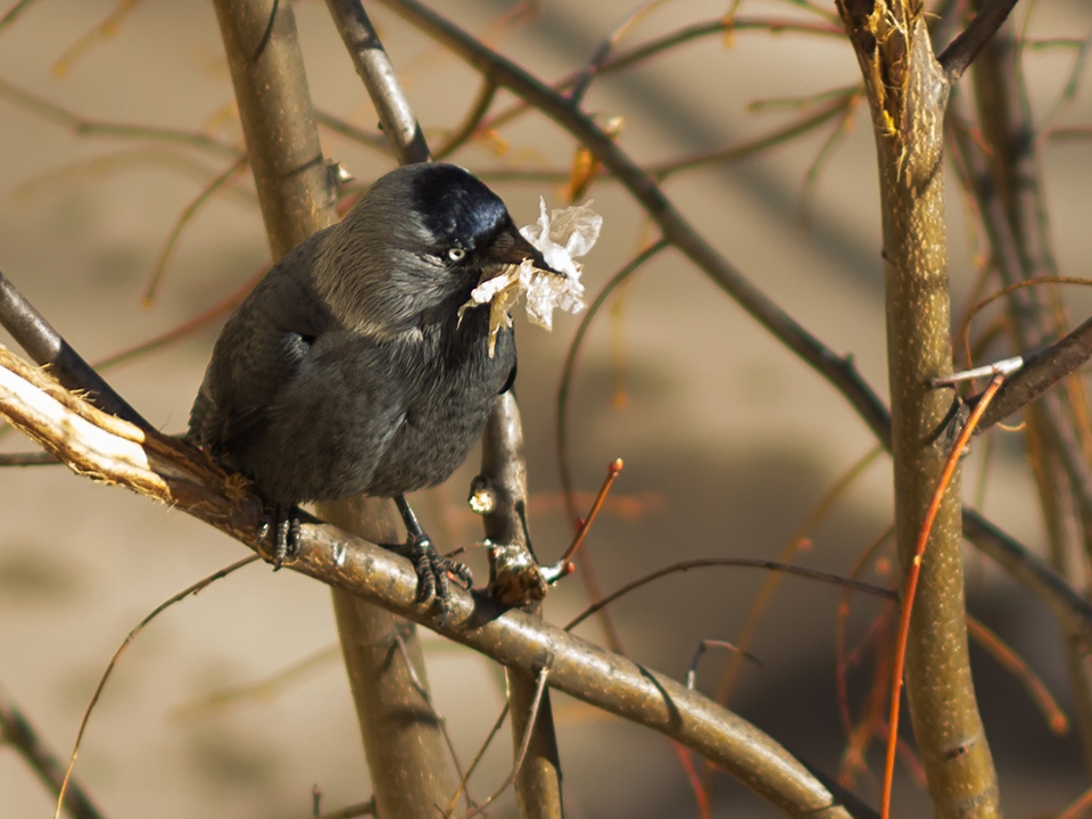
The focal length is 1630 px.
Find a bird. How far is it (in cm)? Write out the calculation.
Pixel: (367, 357)
Edges: (275, 565), (470, 173)
Span in pixels = √((470 - 275)² + (565 - 173)²) = 438 px
Actual span ≈ 18.5 cm
Distance from the camera = focal length × actual span / span in pixels = 1630 × 18.5 / 438 = 68.8 cm
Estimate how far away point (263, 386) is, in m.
0.696
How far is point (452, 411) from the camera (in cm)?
70.2
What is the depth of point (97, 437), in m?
0.581
